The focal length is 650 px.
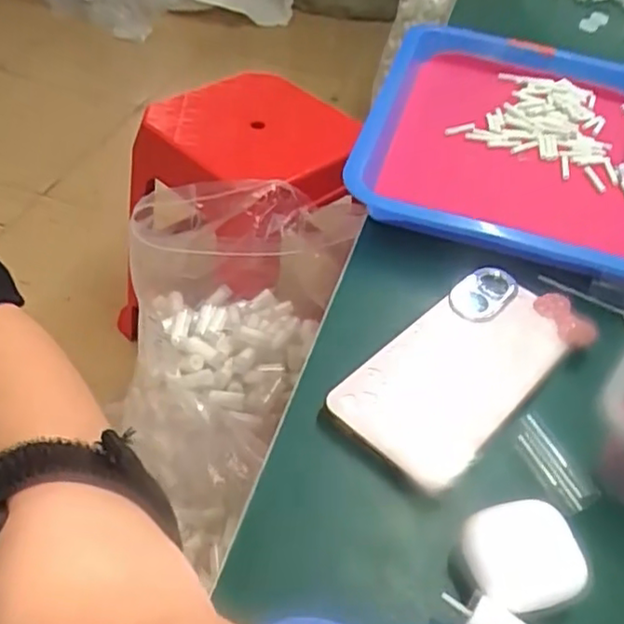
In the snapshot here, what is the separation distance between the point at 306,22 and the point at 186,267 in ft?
5.54

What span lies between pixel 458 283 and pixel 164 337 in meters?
0.40

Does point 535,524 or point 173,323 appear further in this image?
point 173,323

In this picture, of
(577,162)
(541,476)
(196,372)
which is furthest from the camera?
(196,372)

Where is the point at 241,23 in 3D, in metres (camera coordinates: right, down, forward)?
(-0.247, -1.015, 2.293)

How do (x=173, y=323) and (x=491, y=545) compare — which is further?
(x=173, y=323)

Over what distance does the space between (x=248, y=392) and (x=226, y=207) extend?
0.23 m

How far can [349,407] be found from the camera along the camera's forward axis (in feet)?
1.10

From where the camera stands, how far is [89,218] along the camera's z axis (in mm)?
1465

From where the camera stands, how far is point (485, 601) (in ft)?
0.88

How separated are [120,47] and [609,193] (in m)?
2.08

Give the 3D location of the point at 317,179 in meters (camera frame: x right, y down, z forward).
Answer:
(0.008, -0.194, 0.955)

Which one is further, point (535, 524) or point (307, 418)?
point (307, 418)

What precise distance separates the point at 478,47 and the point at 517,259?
1.030 ft

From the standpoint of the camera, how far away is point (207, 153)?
1210 mm

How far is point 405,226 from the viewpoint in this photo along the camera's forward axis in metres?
0.44

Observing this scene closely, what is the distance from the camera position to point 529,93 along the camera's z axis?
612 millimetres

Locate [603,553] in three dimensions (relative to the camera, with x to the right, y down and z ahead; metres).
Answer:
(0.140, 0.116, 0.312)

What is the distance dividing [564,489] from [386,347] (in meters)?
0.12

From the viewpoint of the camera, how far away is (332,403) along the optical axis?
0.34 m

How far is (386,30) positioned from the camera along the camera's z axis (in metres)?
2.10

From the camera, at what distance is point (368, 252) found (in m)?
0.45

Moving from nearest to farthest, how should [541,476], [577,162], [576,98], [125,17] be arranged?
[541,476], [577,162], [576,98], [125,17]
